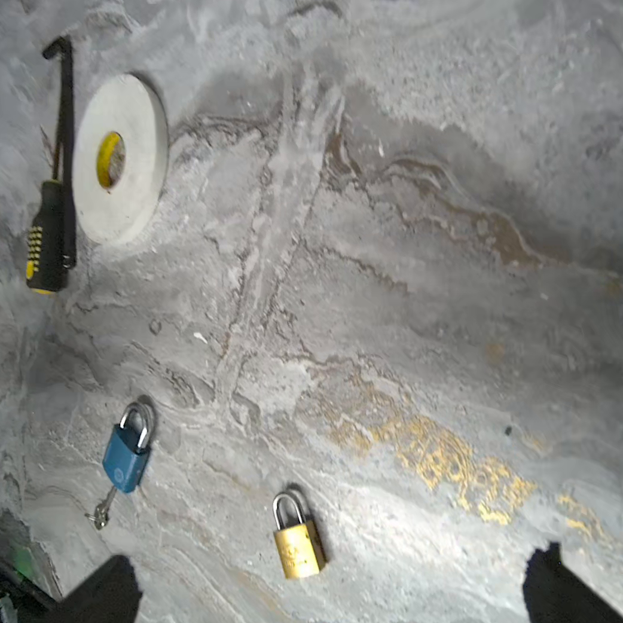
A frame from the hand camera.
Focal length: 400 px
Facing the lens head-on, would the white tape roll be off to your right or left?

right

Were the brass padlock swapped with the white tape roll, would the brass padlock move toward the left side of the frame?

yes

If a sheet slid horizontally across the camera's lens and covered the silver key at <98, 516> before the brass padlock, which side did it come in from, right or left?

left

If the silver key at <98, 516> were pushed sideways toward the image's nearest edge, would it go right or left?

left

